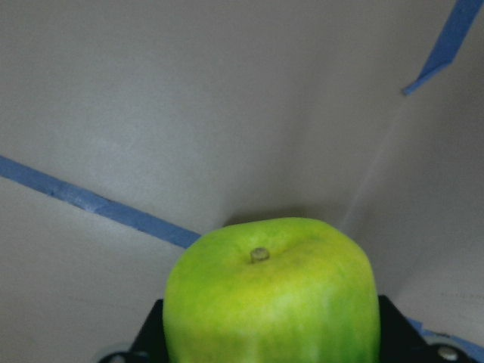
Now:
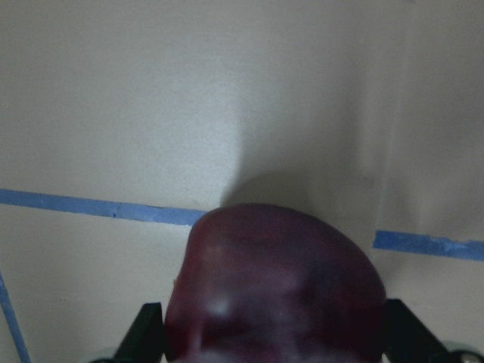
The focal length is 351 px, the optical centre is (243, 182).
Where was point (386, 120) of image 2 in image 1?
[353, 185]
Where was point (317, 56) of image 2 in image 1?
[316, 110]
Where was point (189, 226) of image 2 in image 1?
[133, 228]
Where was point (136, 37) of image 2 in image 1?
[156, 28]
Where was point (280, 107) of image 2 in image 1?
[268, 142]
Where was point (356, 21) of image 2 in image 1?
[357, 94]
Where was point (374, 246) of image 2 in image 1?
hidden
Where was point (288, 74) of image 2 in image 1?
[286, 116]
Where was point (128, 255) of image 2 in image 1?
[49, 242]
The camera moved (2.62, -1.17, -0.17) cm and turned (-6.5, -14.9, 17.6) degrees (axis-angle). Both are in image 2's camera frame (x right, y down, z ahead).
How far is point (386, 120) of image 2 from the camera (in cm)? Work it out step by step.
Match in image 1: (353, 185)
Lens distortion: small
Corrected for the turn = (353, 185) rotated by (6.5, 14.9, -17.6) degrees = (454, 90)
Shift in x = 454 - 386 = 68 px
Pixels from centre = 454 - 243 = 211 px
Depth = (focal length * move right - pixels from centre * move ahead) / shift = (351 * 2.62 - 211 * (-0.17)) / 68 = (919.62 - (-35.87)) / 68 = 955.49 / 68 = 14.1 cm
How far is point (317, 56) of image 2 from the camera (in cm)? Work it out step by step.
Match in image 1: (316, 110)
Lens distortion: small
Corrected for the turn = (316, 110) rotated by (6.5, 14.9, -17.6) degrees = (386, 23)
Shift in x = 386 - 317 = 69 px
Pixels from centre = 386 - 243 = 143 px
Depth = (focal length * move right - pixels from centre * move ahead) / shift = (351 * 2.62 - 143 * (-0.17)) / 69 = (919.62 - (-24.31)) / 69 = 943.93 / 69 = 13.7 cm
